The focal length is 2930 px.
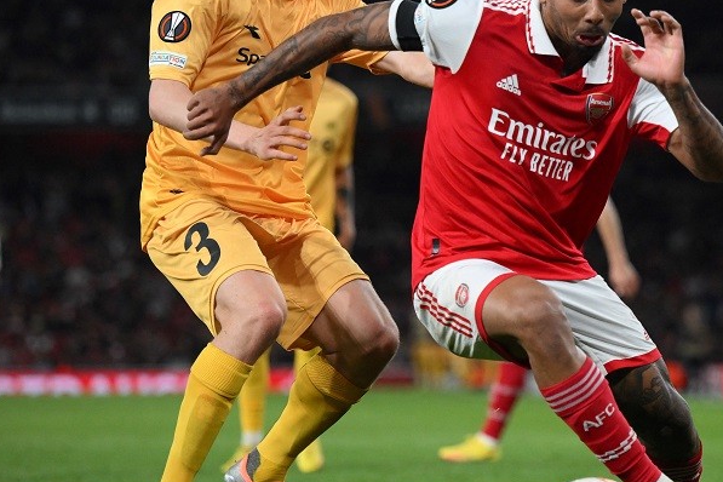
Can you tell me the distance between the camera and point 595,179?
1049 centimetres

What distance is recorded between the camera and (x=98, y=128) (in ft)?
184

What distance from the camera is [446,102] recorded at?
10.5 metres

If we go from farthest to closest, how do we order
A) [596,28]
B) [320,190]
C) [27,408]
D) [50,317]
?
[50,317]
[27,408]
[320,190]
[596,28]

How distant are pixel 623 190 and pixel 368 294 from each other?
50.9 metres

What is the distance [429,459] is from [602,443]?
37.0 feet

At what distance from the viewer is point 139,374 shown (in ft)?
163

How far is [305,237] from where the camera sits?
11.5 metres

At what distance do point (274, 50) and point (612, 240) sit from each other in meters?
7.73

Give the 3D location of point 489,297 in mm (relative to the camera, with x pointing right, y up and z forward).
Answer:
(426, -187, 9704)

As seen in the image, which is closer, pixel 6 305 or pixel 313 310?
pixel 313 310

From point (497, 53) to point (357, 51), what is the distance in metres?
1.48

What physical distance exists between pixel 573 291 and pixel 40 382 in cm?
3836

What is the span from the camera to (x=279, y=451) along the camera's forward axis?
11.4m

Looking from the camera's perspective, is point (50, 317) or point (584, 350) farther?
point (50, 317)

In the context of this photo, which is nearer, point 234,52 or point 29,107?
point 234,52

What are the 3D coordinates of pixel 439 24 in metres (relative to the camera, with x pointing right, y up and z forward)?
(0.27, 0.75, 10.08)

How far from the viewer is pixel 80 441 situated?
966 inches

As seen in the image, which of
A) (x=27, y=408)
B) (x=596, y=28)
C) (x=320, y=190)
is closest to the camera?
(x=596, y=28)

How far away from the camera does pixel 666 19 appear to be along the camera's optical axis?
945cm

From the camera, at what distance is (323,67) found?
11741 millimetres

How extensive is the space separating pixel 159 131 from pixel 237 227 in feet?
2.12

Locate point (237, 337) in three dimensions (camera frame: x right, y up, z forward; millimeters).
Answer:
(-436, -340, 10367)
